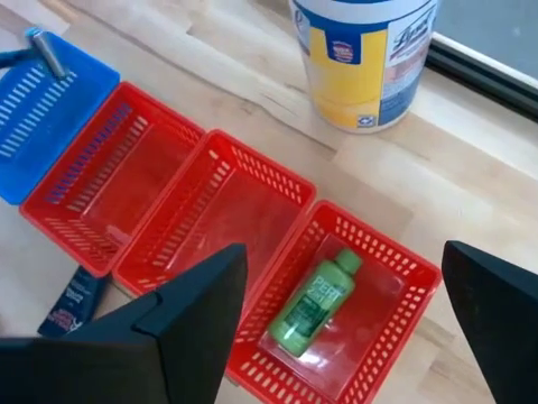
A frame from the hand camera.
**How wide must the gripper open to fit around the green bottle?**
3.6 cm

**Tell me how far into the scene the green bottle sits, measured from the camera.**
30.6 cm

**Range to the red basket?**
30.3 cm

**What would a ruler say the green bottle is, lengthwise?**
9.7 cm

